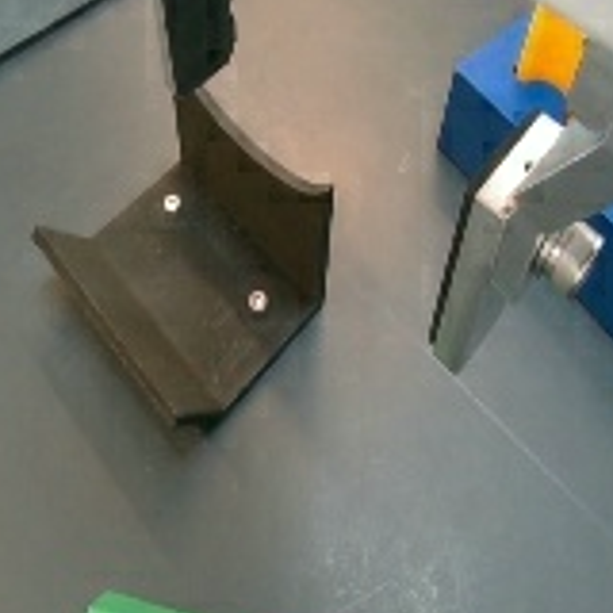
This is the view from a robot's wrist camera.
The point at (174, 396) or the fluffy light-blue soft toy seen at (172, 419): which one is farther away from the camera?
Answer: I don't see the fluffy light-blue soft toy anywhere in the frame.
Point to any fixture.
Answer: (193, 273)
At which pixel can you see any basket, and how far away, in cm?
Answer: I can't tell, because I don't see any basket.
